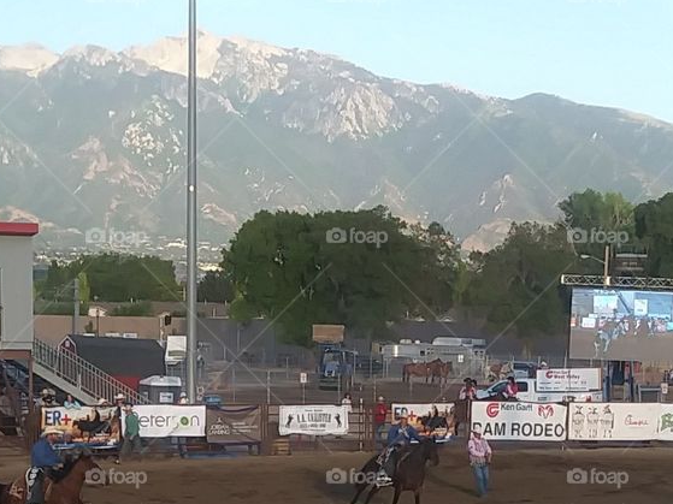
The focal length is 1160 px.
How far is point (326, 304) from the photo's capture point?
240 ft

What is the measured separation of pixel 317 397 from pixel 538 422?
19.4m

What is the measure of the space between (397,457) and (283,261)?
5592 cm

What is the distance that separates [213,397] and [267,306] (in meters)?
35.3

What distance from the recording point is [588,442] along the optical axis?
28001 millimetres

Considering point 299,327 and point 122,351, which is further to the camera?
point 299,327

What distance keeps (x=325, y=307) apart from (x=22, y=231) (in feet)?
144

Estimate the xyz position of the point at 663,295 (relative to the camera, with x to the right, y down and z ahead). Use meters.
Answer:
(9.94, 1.32, 35.08)

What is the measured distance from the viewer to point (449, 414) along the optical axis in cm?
2723

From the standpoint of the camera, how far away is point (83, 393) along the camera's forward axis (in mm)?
31316

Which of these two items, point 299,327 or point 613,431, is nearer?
point 613,431

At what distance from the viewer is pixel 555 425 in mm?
27752

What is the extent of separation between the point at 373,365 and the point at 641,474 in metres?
39.1

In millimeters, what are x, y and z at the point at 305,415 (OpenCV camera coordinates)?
(-747, 3910, 27550)

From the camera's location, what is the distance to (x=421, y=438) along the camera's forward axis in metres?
19.5

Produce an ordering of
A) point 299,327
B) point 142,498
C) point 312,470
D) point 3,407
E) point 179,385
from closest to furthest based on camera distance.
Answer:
point 142,498, point 312,470, point 3,407, point 179,385, point 299,327

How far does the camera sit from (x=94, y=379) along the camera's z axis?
3261 centimetres

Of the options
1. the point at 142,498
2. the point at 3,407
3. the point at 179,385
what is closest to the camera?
the point at 142,498

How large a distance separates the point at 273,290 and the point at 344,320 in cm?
492

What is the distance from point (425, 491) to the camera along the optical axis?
69.9ft

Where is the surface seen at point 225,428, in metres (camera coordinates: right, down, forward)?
(-2.56, 4.09, 26.65)

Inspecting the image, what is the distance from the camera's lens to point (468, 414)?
2701 centimetres

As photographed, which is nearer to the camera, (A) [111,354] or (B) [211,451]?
(B) [211,451]
